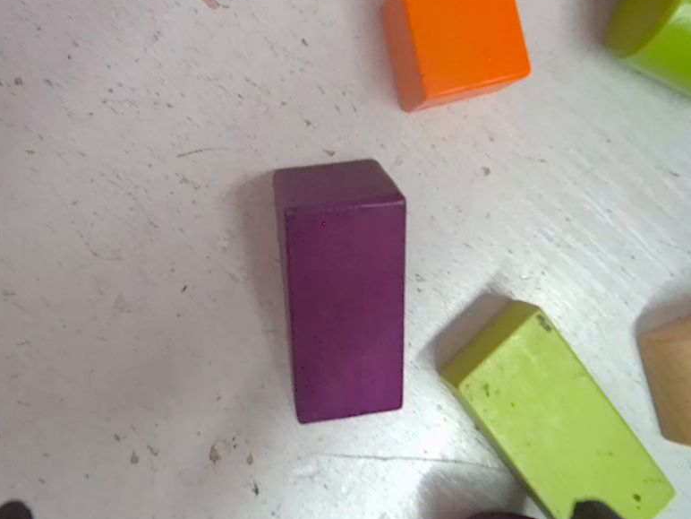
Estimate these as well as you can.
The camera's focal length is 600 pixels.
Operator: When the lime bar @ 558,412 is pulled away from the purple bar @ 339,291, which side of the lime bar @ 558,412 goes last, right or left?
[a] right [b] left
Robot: [b]
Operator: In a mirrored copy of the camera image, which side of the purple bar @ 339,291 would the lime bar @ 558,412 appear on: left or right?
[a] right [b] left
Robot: [b]
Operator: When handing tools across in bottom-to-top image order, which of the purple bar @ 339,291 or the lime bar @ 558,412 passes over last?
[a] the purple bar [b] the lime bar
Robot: [a]
